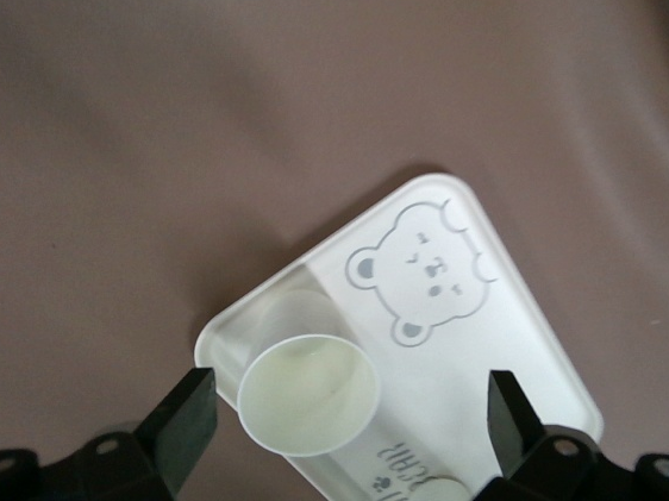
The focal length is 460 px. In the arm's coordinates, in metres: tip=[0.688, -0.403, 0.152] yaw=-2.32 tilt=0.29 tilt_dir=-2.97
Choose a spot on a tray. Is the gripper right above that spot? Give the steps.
Tray: pixel (426, 286)
Spot straight below the gripper: (311, 256)
Error right in the image ≈ 0.082 m
Error up in the image ≈ -0.032 m
Image right, in the arm's axes = (cos(yaw), sin(yaw)) = (cos(-2.32), sin(-2.32)) = (-0.681, -0.732)
Image up, in the arm's axes = (-sin(yaw), cos(yaw)) = (0.732, -0.681)
Move = error right · image right + error up · image up = 0.082 · (-0.681, -0.732) + (-0.032) · (0.732, -0.681) = (-0.079, -0.038) m
Target = tip + move = (0.688, -0.403) + (-0.079, -0.038) = (0.609, -0.441) m
Length of the move = √((-0.079)² + (-0.038)²) = 0.088 m
Lined up (within 0.02 m)? 0.088 ≥ 0.02, so no
